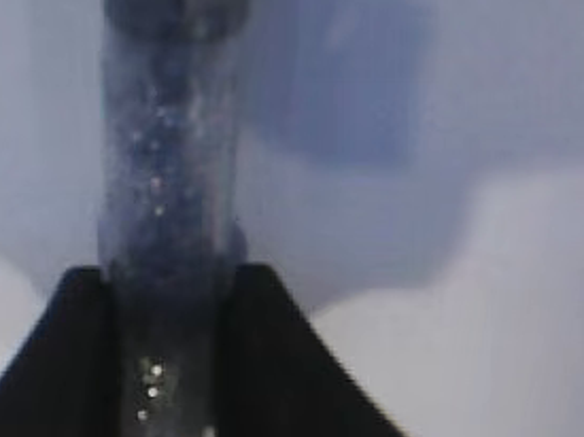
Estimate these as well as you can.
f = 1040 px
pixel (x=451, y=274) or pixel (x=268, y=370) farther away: Pixel (x=451, y=274).
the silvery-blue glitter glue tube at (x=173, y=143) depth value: 10 cm.
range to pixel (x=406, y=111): 11 cm.
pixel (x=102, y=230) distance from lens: 12 cm.
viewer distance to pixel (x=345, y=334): 13 cm.
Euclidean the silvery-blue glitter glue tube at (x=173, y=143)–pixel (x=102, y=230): 2 cm.
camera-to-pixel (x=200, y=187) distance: 11 cm.
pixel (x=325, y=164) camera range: 12 cm.
